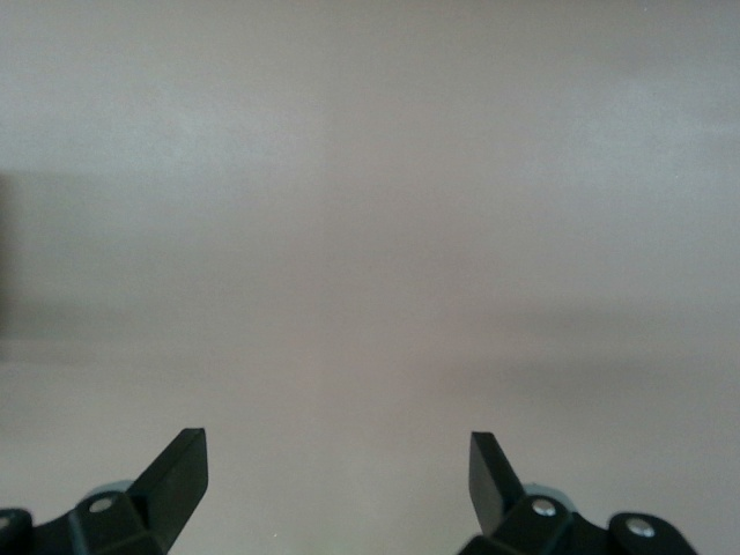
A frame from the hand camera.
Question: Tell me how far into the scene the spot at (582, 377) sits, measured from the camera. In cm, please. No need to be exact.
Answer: 57 cm

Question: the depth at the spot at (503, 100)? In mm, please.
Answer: 522 mm

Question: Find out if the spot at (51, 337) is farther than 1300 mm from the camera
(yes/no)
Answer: no

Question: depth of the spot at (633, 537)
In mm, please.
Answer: 93 mm

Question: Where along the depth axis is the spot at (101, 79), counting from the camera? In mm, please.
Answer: 534 mm

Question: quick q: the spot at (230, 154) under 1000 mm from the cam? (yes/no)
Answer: yes

